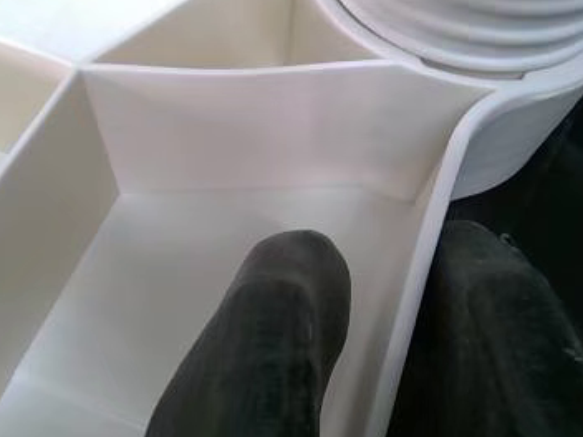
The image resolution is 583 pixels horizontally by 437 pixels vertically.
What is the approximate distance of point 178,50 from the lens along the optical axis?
11.9cm

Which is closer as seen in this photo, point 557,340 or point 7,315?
point 557,340

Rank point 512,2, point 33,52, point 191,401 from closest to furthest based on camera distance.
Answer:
point 191,401, point 512,2, point 33,52

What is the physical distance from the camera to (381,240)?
11.9cm

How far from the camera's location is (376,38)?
98 millimetres

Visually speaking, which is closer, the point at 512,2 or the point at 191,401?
the point at 191,401

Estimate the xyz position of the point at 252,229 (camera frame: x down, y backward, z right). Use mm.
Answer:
(2, -130, -7)

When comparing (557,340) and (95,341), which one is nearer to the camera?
(557,340)

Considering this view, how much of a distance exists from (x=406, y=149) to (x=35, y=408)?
2.97 inches

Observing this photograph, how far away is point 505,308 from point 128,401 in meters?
0.071

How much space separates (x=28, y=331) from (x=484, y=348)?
0.083 meters

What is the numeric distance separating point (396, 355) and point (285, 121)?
1.78 inches

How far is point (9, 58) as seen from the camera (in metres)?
0.119

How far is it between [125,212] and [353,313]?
0.170ft

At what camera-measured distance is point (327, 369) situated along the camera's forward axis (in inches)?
3.02

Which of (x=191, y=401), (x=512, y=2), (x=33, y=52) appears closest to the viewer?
(x=191, y=401)

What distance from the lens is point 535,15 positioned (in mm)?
86

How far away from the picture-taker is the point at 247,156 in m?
0.121

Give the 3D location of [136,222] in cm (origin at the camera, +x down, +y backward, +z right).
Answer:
(0.1, -13.3, -3.0)

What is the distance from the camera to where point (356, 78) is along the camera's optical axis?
0.326 feet

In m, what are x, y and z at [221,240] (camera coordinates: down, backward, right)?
(0.004, -0.129, -0.013)

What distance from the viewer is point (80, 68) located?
4.33 inches

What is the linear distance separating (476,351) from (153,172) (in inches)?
3.15
